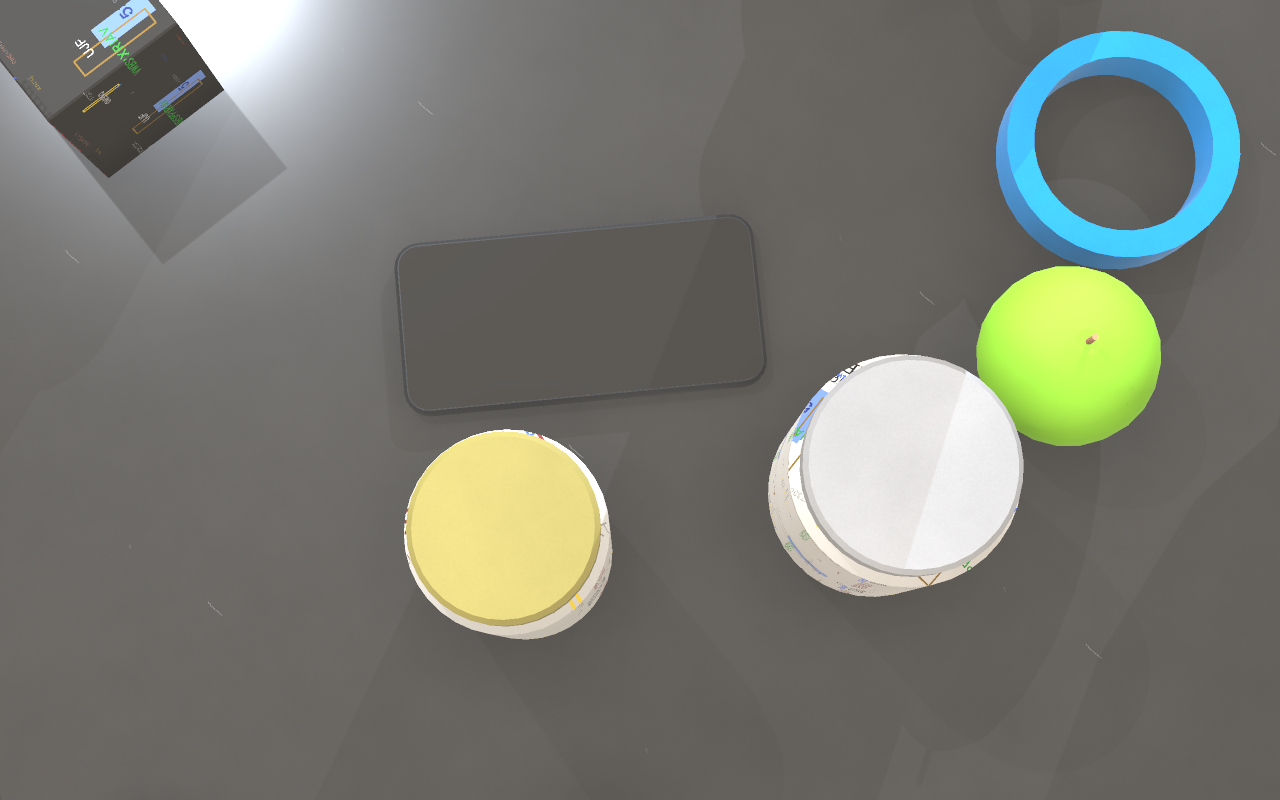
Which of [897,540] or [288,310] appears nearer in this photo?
[897,540]

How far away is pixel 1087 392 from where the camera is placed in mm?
709

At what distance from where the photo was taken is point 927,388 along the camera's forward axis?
25.56 inches

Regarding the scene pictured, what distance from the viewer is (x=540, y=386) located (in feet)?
2.506

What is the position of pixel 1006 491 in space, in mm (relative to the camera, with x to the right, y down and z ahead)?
(131, 33, 644)

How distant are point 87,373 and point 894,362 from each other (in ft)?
1.147

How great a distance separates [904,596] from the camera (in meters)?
0.760

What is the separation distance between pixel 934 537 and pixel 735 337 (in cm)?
16.0

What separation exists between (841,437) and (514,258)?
19.2 cm

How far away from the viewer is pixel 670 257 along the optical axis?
77.2cm

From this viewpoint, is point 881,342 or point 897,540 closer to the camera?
point 897,540

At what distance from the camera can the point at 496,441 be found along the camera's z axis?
62.1 cm

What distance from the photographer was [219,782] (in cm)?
74.7

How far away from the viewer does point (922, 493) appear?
64.4 centimetres

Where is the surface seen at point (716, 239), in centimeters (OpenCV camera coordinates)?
(3.3, -6.9, 77.3)

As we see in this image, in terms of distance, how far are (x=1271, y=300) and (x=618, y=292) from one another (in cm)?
28.2

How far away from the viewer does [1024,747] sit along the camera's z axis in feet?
2.467

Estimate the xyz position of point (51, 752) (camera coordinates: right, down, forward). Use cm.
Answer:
(-24.4, 14.6, 74.9)

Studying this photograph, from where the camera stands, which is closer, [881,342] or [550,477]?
[550,477]

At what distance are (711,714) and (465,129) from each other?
273 millimetres

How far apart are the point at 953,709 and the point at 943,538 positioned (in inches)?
5.51
